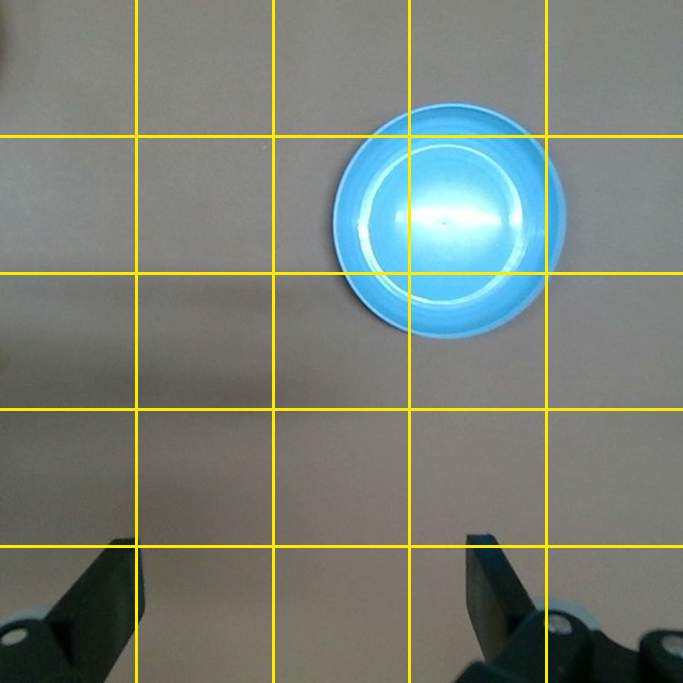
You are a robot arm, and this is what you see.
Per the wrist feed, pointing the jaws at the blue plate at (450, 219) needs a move up.
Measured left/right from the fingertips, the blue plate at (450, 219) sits 0.11 m to the right.
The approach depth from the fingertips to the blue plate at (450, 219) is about 0.34 m.
